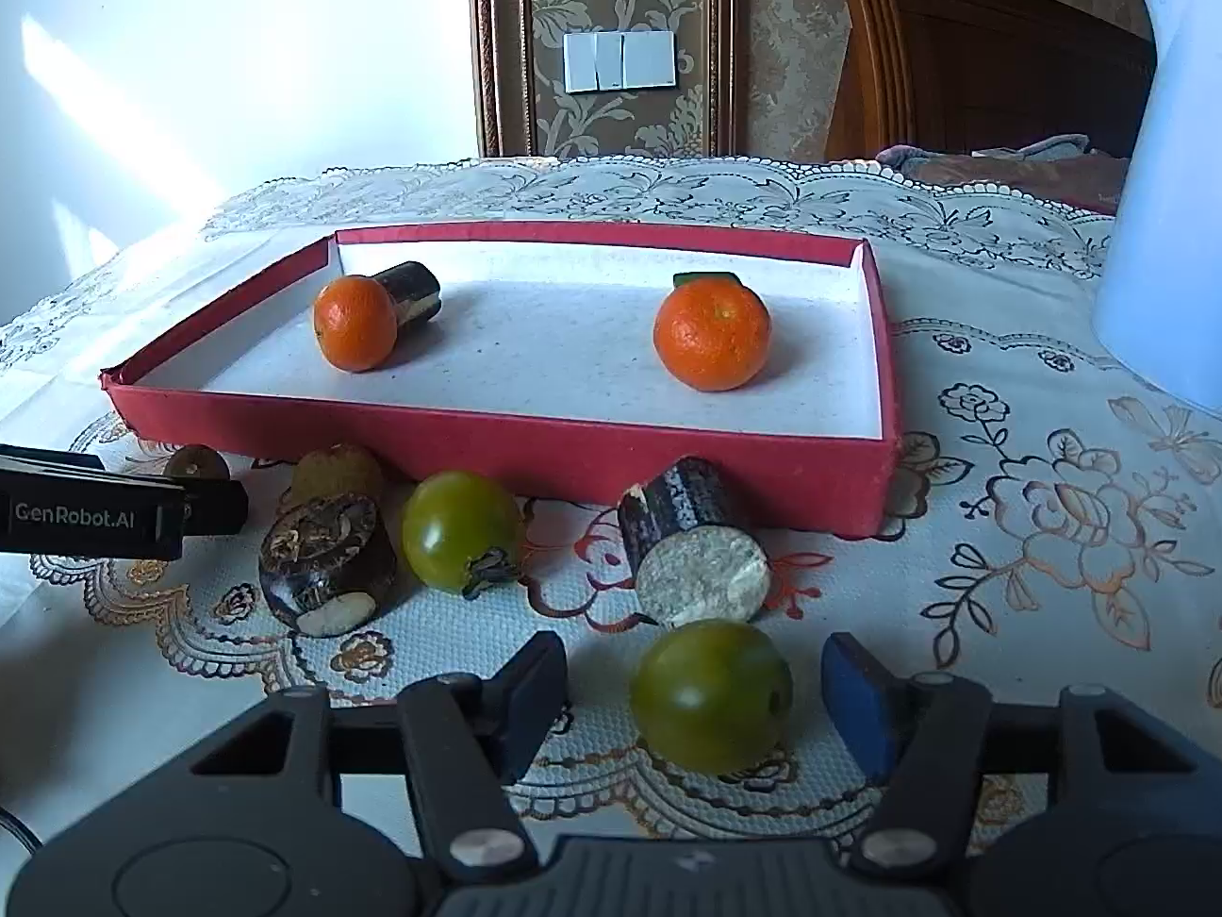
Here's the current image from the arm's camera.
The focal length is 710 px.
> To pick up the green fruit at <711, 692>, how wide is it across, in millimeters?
about 33 mm
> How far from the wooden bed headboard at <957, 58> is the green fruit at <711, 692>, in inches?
about 54.1 in
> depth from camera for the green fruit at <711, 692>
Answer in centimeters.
about 13.3 cm
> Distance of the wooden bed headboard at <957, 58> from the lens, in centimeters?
about 110.3 cm
